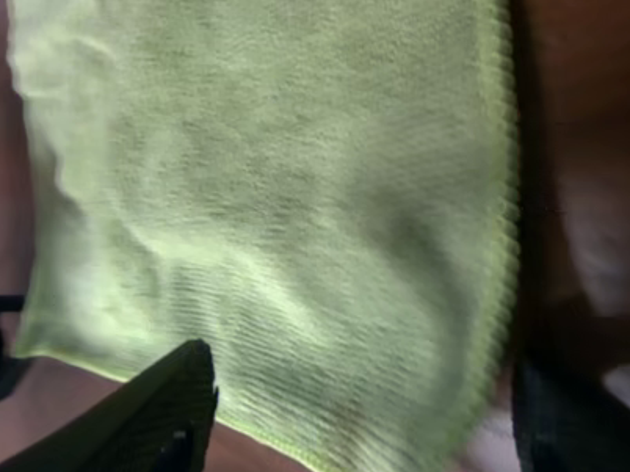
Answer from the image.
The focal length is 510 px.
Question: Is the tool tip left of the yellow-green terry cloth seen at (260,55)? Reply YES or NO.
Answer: NO

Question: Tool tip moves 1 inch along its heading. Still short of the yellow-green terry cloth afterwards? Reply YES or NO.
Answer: YES

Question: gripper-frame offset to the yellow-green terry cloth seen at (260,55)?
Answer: left: 2.7 cm, then up: 4.9 cm, then forward: 6.7 cm

